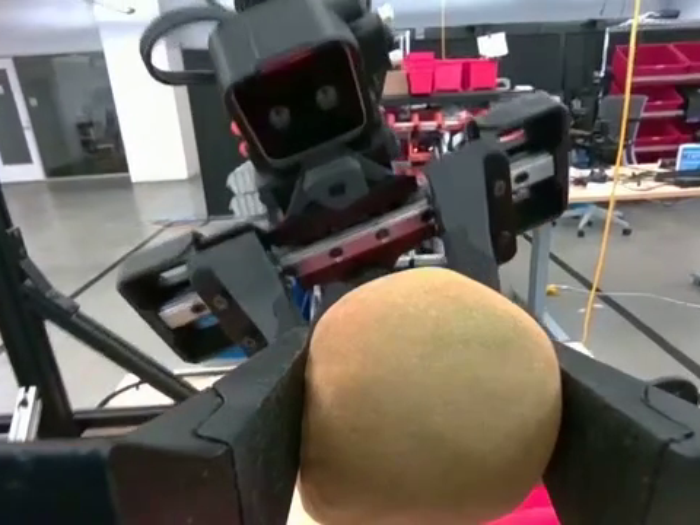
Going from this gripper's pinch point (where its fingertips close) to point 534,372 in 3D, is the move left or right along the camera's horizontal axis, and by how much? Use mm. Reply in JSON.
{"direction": "right", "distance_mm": 17}

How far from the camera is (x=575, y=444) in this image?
77 mm

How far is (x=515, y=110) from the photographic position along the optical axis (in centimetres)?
18.6

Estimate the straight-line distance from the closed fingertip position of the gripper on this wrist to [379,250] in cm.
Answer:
9.8

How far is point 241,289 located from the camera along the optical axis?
0.172 m

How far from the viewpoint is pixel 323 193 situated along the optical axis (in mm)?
191

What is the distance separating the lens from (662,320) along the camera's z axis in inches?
98.16

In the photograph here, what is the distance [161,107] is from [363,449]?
5.649 meters

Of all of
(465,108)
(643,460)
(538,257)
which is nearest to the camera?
(643,460)

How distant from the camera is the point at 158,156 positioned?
522.4cm

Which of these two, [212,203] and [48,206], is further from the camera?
[48,206]

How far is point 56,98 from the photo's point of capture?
17.011 ft

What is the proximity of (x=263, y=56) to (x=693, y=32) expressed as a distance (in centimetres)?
580.4

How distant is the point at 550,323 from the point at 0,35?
5943 mm

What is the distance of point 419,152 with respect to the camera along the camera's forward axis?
2084 mm

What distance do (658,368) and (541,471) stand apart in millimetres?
2505

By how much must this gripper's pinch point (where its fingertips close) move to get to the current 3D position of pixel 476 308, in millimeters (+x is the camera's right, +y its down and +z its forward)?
(8, -11, -29)

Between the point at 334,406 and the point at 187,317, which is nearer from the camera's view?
the point at 334,406

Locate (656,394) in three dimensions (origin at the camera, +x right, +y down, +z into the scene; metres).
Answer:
(0.046, 0.020, 0.069)

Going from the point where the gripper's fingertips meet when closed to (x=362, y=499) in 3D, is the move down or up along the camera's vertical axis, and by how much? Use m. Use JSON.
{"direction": "down", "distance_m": 0.020}

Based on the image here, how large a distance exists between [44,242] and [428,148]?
11.966 ft

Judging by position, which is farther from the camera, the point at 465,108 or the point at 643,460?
the point at 465,108

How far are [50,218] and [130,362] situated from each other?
16.676 feet

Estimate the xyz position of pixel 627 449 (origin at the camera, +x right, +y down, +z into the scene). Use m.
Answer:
(0.039, 0.026, 0.064)

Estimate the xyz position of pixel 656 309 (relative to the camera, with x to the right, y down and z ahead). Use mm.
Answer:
(1739, 268, 2599)

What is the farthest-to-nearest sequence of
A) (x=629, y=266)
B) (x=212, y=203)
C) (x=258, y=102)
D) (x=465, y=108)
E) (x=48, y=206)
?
(x=48, y=206), (x=212, y=203), (x=629, y=266), (x=465, y=108), (x=258, y=102)

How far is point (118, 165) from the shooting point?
5377 mm
